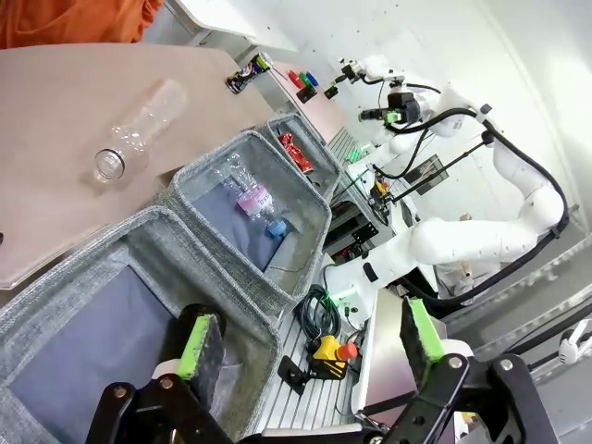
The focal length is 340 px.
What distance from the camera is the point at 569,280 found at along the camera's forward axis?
7.721ft

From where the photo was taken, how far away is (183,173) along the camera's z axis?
39.2 cm

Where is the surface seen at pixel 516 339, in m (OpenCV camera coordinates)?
(1.950, 0.995, 2.419)

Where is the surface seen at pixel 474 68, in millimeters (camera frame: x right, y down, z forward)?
(1603, -1425, 2494)

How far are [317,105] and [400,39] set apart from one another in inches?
50.54

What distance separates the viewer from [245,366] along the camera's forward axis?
1.285ft

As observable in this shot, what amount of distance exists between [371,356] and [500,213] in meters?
2.928

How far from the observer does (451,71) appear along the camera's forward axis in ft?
8.435

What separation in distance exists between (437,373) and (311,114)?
1888 mm

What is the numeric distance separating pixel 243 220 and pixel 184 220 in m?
0.211

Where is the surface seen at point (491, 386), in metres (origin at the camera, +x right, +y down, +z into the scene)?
(0.063, 0.051, 0.087)

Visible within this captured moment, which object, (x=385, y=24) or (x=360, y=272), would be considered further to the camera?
(x=385, y=24)

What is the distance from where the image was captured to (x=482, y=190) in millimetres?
3000

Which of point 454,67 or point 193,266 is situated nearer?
point 193,266

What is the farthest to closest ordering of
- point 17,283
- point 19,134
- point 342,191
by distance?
point 342,191 → point 19,134 → point 17,283

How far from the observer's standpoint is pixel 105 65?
18.84 inches

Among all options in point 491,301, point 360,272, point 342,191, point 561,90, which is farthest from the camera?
point 491,301

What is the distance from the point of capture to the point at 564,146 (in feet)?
8.110

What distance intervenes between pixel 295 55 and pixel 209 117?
8.385ft

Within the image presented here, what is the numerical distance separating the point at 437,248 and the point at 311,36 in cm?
266.2

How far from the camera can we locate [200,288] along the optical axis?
36.8 centimetres

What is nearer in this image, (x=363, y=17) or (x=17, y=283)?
(x=17, y=283)

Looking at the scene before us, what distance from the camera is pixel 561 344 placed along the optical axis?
1008 mm
